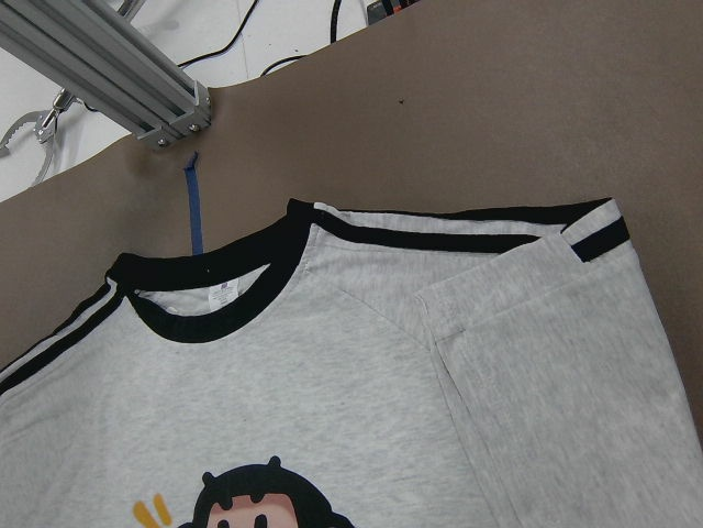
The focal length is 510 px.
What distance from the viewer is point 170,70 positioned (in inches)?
15.33

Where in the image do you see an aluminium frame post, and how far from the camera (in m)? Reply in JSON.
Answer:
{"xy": [111, 66], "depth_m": 0.354}

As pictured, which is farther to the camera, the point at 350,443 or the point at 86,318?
the point at 86,318

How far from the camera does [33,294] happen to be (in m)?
0.462

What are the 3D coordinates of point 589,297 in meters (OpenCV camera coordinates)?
(0.128, 0.019, 0.275)

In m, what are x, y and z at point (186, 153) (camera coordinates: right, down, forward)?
(-0.143, -0.093, 0.435)

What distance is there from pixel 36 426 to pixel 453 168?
0.387m

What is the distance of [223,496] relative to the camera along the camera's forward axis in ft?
1.099

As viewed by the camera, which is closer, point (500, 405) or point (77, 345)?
point (500, 405)

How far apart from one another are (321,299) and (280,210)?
0.266 feet

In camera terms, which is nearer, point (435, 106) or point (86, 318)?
point (435, 106)

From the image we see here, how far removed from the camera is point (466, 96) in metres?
0.352

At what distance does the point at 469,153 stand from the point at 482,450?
0.186 metres

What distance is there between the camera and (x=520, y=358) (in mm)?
288

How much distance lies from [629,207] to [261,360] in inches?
9.87

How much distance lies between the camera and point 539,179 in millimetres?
317

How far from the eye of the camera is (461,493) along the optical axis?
28.2 cm

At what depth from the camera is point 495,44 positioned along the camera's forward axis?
0.354m
